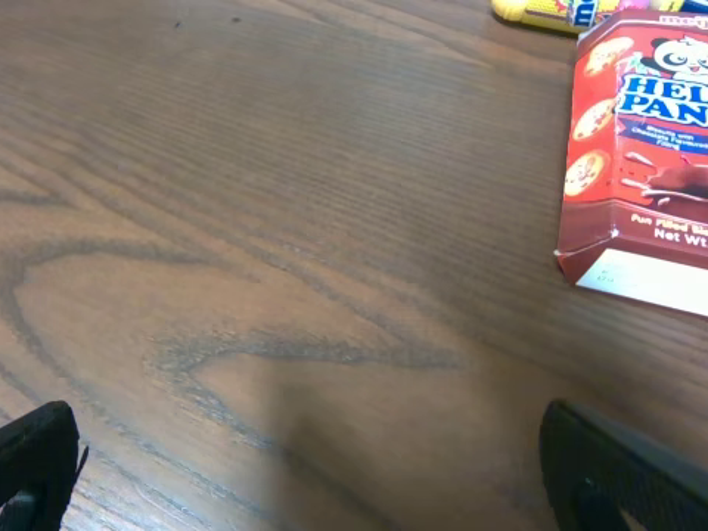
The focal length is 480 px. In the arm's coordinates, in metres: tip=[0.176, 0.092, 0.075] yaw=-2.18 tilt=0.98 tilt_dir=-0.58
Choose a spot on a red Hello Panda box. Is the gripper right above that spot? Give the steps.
Red Hello Panda box: at (668, 223)
Spot straight below the gripper: (314, 490)
Gap right in the image ~ 0.129 m
Gap up in the image ~ 0.083 m
Image right, in the arm's axes = (cos(yaw), sin(yaw)) = (cos(-2.18), sin(-2.18)) = (-0.572, -0.820)
Image up, in the arm's axes = (-sin(yaw), cos(yaw)) = (0.820, -0.572)
Move = gap right * image right + gap up * image up = 0.129 * (-0.572, -0.820) + 0.083 * (0.820, -0.572) = (-0.006, -0.153) m
New position = tip + move = (0.176, 0.092) + (-0.006, -0.153) = (0.170, -0.061) m
Distance to move = sqrt((-0.006)**2 + (-0.153)**2) = 0.153 m
Lined up (within 0.02 m)? 0.153 >= 0.02, so no
